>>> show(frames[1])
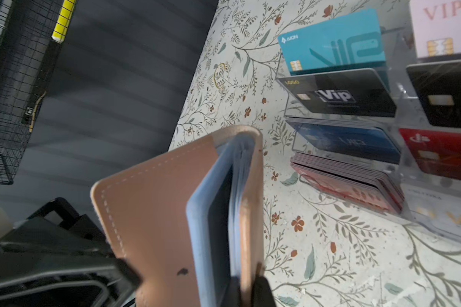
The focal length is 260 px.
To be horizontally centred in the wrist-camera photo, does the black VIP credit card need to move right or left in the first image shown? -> Left.
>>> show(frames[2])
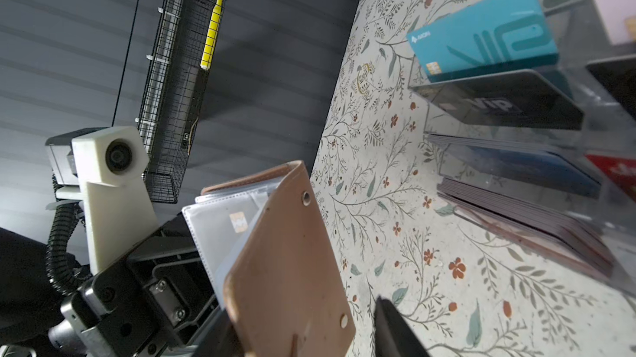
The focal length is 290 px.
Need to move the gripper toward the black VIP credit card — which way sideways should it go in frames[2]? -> Right.
